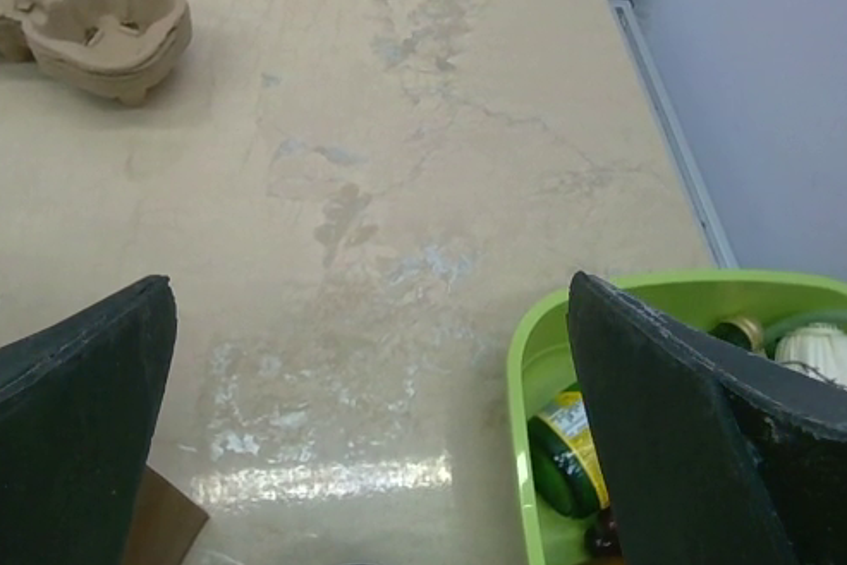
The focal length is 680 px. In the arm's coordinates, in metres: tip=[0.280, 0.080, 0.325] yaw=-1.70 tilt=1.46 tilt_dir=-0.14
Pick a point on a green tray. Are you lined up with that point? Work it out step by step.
Green tray: at (700, 297)
Where the gripper would land, going straight down: (331, 520)
Offset right in the image: about 0.237 m
Offset up in the image: about 0.128 m
Image right, in the arm's axes = (cos(yaw), sin(yaw)) = (cos(-1.70), sin(-1.70)) = (-0.129, -0.992)
Image up, in the arm's axes = (-sin(yaw), cos(yaw)) = (0.992, -0.129)
Move = offset right * image right + offset up * image up = 0.237 * (-0.129, -0.992) + 0.128 * (0.992, -0.129) = (0.096, -0.252) m
New position = tip + move = (0.280, 0.080) + (0.096, -0.252) = (0.376, -0.172) m
Distance to move = sqrt(0.096^2 + (-0.252)^2) = 0.270 m
Lined up (within 0.02 m)? 0.270 >= 0.02, so no
